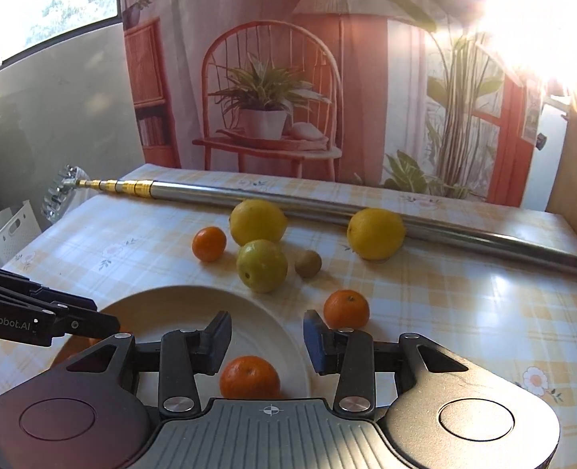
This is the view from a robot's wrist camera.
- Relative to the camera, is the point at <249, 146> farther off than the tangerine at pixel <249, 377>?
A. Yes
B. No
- A.
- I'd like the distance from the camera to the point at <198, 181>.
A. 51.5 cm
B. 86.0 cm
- A.
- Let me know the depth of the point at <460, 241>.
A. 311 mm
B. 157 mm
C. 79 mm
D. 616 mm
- A.
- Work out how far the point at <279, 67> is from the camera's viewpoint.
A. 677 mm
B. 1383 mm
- A.
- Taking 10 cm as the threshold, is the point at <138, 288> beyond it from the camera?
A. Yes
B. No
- A.
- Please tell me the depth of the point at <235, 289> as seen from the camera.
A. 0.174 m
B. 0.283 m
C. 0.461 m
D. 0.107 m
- B.
